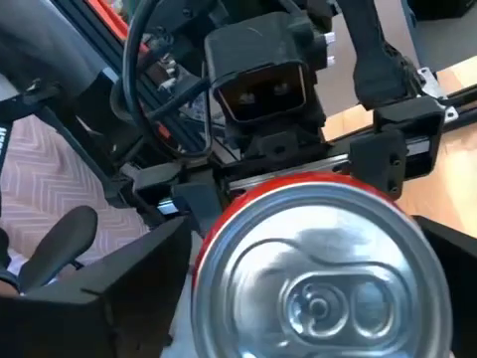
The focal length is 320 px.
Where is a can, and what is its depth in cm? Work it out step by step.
Position in the image: (320, 282)
Edge pixels: (196, 265), (439, 265)
Apparent size = 439 − 196 = 243 px
Real size ≈ 5.7 cm
Distance = focal length × real size / apparent size = 320 × 5.7 / 243 = 7.5 cm
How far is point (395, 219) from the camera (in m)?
0.075
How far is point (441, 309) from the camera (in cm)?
7.1
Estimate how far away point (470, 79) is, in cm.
60.0
